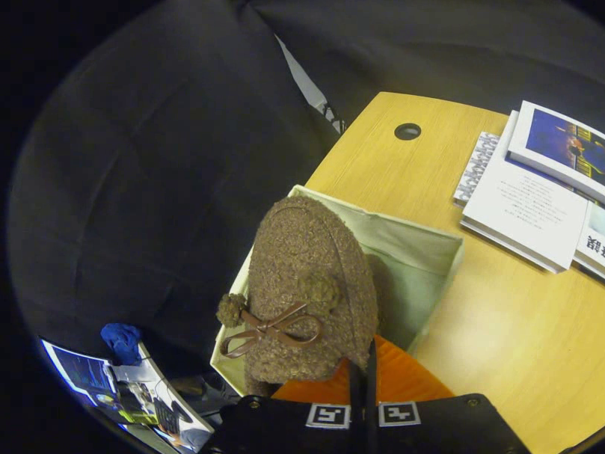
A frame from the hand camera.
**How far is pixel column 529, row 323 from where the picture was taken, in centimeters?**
20.6 cm

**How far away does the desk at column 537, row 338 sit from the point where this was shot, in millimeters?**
188 mm

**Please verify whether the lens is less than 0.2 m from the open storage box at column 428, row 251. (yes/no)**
no

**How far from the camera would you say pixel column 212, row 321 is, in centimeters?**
99.8 cm

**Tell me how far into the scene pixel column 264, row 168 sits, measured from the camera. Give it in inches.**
34.2 in

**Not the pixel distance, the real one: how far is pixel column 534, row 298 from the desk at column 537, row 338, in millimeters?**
72 mm

